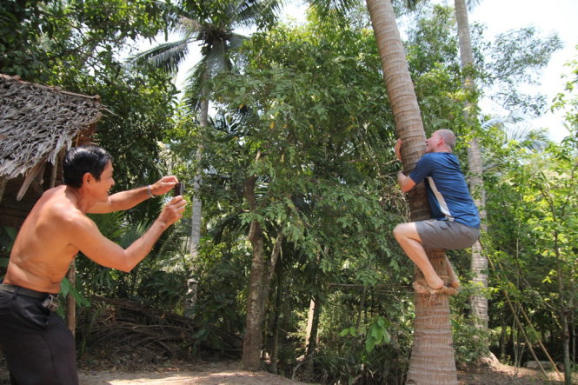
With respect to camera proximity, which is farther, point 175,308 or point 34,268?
point 175,308

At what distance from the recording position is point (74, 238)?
7.49 feet

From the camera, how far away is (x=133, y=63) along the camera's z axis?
35.5 feet

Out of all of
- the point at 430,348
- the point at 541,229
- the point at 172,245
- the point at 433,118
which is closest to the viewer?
the point at 430,348

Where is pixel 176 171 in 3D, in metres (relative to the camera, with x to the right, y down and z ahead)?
(-2.36, -0.44, 9.40)

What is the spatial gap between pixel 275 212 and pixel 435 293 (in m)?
2.52

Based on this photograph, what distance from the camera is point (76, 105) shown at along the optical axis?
18.6 feet

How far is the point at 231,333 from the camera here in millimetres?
9602

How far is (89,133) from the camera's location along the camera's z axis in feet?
19.3

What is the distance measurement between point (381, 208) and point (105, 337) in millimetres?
5498

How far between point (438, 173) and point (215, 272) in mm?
7106

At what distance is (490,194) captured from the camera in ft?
22.2

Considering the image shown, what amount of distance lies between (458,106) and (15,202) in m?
6.41

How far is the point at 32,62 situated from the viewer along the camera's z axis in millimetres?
7211

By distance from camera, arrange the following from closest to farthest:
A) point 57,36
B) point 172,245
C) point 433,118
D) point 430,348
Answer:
point 430,348, point 433,118, point 57,36, point 172,245

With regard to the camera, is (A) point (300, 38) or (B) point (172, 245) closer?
(A) point (300, 38)

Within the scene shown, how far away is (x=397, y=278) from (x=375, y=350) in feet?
9.97

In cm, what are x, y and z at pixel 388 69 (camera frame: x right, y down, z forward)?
(104, -128, 468)

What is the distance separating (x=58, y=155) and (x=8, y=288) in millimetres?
3519

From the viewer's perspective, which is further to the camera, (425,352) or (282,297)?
(282,297)

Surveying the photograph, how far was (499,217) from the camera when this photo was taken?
6.86 metres

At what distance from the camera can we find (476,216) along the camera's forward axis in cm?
397

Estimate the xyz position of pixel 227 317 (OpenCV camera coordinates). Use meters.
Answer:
(-1.28, 2.59, 9.30)
